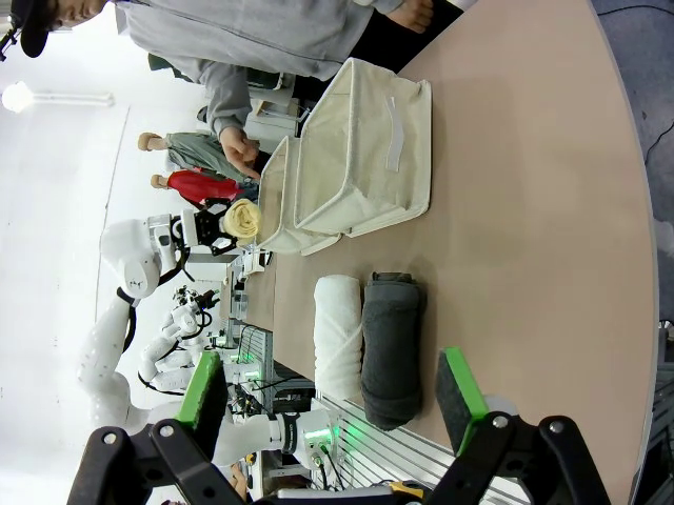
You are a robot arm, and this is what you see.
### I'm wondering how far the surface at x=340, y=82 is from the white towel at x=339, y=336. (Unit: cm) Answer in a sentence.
I get 42.4 cm.

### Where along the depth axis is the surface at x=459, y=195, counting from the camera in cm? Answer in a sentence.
Its depth is about 46.9 cm.

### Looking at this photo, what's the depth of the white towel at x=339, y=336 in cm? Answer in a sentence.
It's about 63.9 cm away.

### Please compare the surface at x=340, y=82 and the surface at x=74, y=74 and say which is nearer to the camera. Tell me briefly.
The surface at x=340, y=82, it seems.

